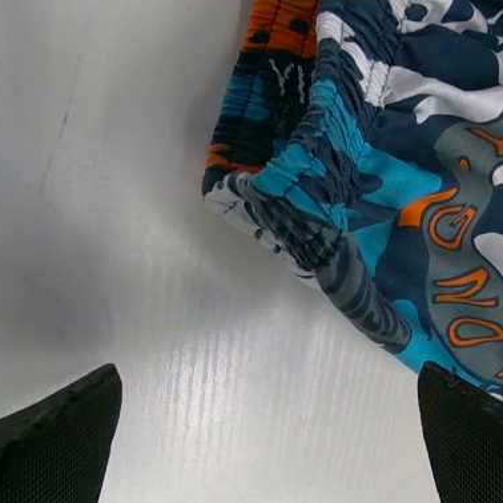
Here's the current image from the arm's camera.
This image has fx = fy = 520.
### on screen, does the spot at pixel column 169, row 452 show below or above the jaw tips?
Below.

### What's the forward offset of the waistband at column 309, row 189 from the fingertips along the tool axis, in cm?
1.1 centimetres.

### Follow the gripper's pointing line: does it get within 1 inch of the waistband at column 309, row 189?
No.

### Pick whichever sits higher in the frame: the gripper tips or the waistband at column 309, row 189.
The waistband at column 309, row 189.

